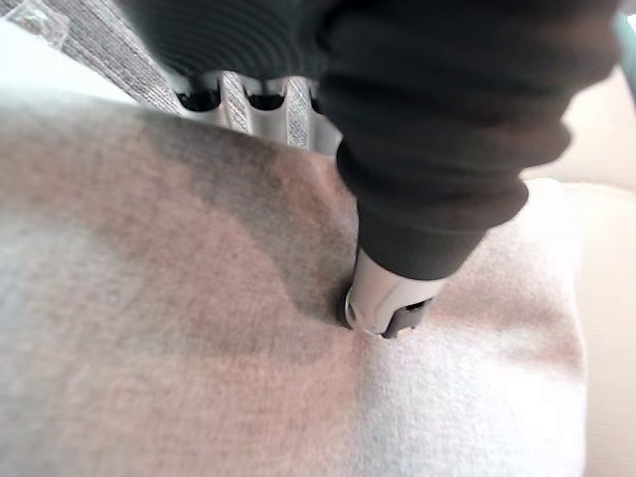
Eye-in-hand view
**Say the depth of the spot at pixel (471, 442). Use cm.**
Close to 10.5 centimetres.

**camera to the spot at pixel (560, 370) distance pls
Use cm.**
Approximately 12.8 centimetres.

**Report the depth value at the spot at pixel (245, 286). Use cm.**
9.2 centimetres from the camera.

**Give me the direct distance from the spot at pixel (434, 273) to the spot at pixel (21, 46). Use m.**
0.120 metres

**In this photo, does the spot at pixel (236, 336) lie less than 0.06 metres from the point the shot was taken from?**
No

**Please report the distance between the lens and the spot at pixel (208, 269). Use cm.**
Approximately 8.8 centimetres.

